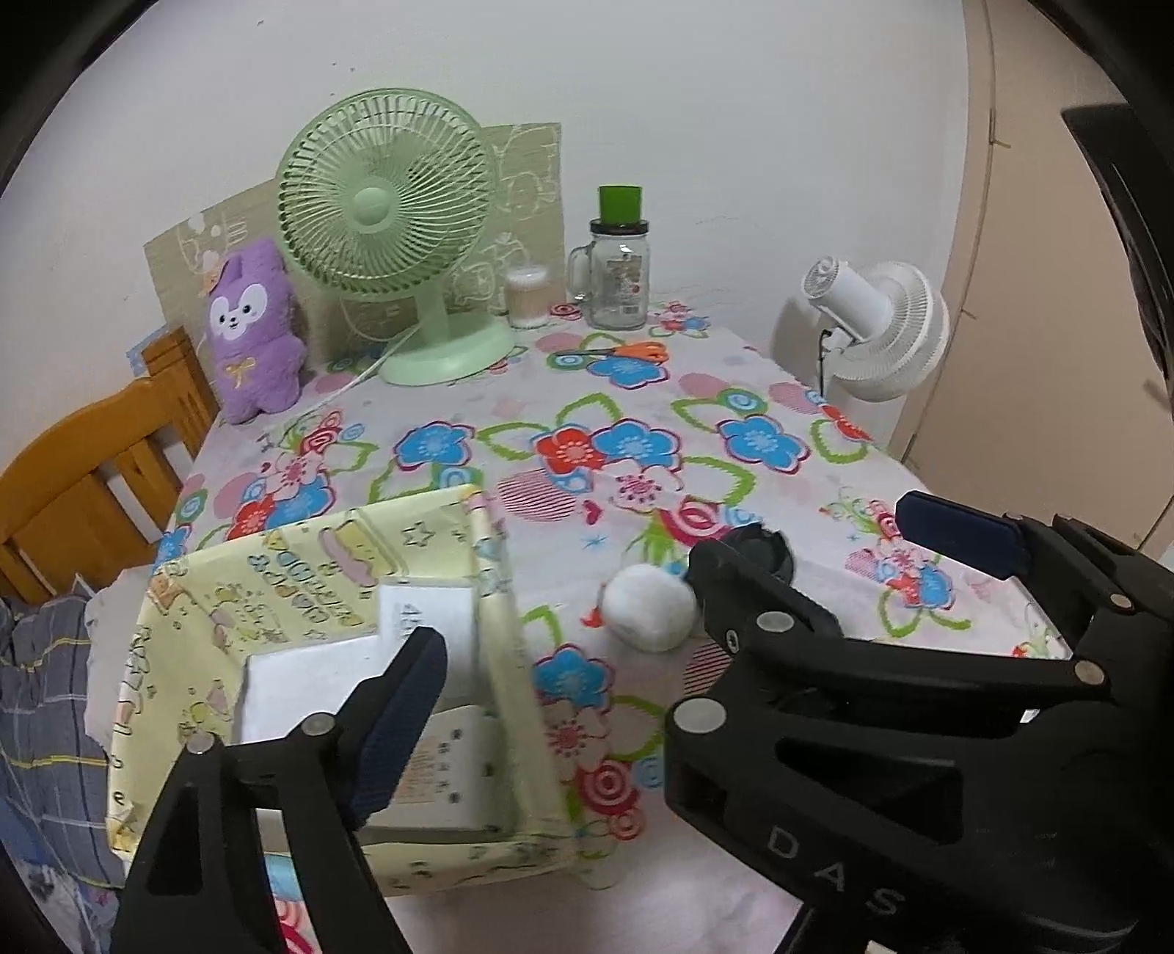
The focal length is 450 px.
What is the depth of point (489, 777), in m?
0.13
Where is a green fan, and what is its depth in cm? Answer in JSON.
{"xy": [385, 187], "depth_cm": 27.0}
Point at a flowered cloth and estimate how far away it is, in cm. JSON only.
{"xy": [613, 452], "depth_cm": 36.3}
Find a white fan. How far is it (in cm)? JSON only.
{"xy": [890, 339], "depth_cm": 61.0}
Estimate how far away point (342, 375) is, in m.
0.50
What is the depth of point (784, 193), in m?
0.60
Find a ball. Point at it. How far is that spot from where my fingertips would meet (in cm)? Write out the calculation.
Where the fingertips would meet: at (591, 631), depth: about 13.1 cm
Ball: at (646, 604), depth: about 23.9 cm
Ahead = object depth - fingertip depth = 23.9 - 13.1 = 10.8 cm
Right of the fingertips: about 2.9 cm
Down from the fingertips: about 1.4 cm
Distance = sqrt(ahead^2 + right^2 + down^2) = sqrt(10.8^2 + 2.9^2 + 1.4^2) = 11.3 cm
